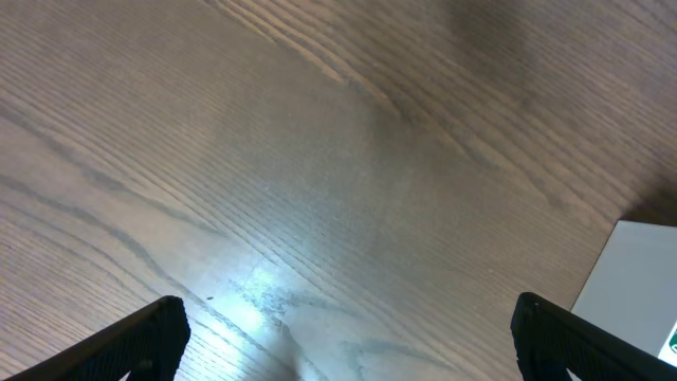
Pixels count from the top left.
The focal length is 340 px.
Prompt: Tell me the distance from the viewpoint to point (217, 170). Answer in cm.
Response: around 32.3 centimetres

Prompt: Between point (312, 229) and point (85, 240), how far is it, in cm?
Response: around 21.6 centimetres

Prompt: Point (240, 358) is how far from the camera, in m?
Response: around 0.324 metres

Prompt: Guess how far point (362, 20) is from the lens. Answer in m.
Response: around 0.324 metres

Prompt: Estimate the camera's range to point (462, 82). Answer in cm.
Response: around 32.3 centimetres

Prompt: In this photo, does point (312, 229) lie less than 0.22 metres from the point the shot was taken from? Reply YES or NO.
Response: NO

